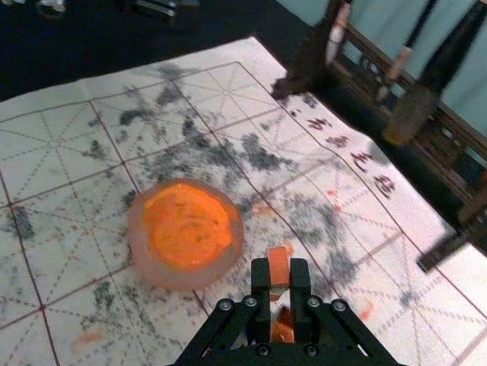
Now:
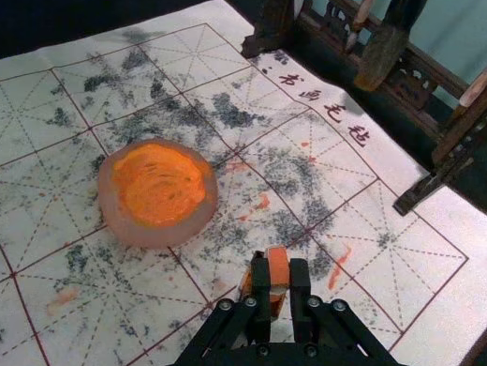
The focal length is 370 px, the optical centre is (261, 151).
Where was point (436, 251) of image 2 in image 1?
[460, 313]
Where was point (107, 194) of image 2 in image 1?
[136, 231]
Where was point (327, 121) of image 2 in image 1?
[353, 170]
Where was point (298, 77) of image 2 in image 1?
[326, 122]
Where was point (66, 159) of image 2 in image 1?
[98, 192]
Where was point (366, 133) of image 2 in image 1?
[392, 185]
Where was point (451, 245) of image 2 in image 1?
[476, 309]
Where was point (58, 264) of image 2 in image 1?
[86, 300]
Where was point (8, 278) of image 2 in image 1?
[38, 311]
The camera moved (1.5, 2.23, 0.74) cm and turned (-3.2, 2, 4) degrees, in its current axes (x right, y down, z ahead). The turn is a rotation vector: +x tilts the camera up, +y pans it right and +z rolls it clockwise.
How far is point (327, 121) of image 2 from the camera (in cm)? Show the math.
Same point in image 1: (353, 170)
Lens distortion: small
Corrected for the turn = (353, 170) rotated by (3.2, -2, -4) degrees = (340, 143)
Shift in y = 143 - 121 = 22 px
Pixels from centre = 143 - 151 = -8 px
Depth = (focal length * move down - pixels from centre * move ahead) / shift = (370 * 2.23 - (-8) * 0.74) / 22 = (825.1 - (-5.92)) / 22 = 831.02 / 22 = 37.8 cm
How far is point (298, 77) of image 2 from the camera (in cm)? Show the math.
Same point in image 1: (326, 122)
Lens distortion: small
Corrected for the turn = (326, 122) rotated by (3.2, -2, -4) degrees = (310, 97)
Shift in y = 97 - 77 = 20 px
Pixels from centre = 97 - 151 = -54 px
Depth = (focal length * move down - pixels from centre * move ahead) / shift = (370 * 2.23 - (-54) * 0.74) / 20 = (825.1 - (-39.96)) / 20 = 865.06 / 20 = 43.3 cm
